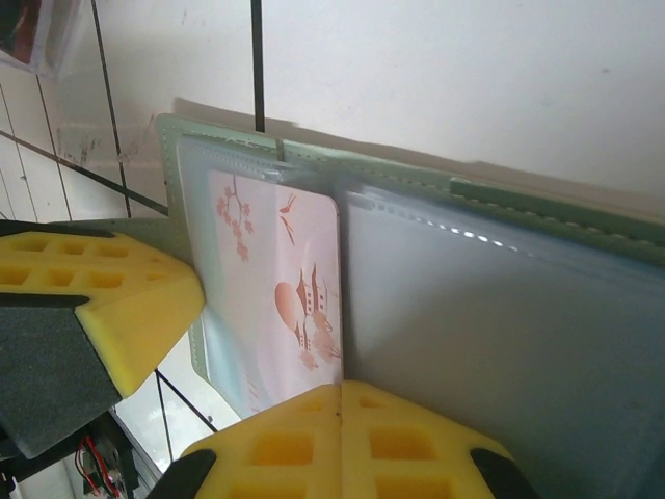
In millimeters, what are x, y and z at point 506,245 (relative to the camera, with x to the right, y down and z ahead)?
(27, -1, 64)

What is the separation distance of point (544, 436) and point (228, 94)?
10.7 centimetres

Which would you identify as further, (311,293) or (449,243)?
(311,293)

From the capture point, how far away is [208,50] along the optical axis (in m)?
0.112

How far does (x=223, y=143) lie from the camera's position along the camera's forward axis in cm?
11.0

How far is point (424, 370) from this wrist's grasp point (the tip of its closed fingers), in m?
0.023

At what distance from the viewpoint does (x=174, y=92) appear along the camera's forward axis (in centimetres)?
13.1

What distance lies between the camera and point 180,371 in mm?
196

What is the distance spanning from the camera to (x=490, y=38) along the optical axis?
0.063 m

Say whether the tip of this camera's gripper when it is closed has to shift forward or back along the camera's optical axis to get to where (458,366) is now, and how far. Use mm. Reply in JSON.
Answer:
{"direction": "back", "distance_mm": 18}

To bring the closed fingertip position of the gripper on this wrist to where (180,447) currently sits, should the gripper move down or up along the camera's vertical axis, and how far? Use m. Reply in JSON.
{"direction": "down", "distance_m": 0.075}

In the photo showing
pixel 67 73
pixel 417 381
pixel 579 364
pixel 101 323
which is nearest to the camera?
pixel 579 364

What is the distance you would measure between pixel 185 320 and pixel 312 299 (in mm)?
61

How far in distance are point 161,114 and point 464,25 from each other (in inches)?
4.24

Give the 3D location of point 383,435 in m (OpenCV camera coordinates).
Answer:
(0.009, 0.031, 0.070)

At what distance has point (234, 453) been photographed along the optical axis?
6.3 centimetres

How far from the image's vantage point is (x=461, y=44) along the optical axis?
0.066 m

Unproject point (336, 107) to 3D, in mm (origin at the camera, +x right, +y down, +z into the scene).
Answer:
(1, -31, 87)

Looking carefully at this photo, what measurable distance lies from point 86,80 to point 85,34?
0.020 metres

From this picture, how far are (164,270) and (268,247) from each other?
1.97 inches

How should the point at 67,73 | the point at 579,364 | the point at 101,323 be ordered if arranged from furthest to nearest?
the point at 67,73, the point at 101,323, the point at 579,364

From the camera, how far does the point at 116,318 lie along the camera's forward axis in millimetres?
113

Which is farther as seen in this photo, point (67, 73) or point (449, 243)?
point (67, 73)

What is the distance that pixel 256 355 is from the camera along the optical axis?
0.404ft

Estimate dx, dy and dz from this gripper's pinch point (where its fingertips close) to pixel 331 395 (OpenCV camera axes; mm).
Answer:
(-2, -6, -10)
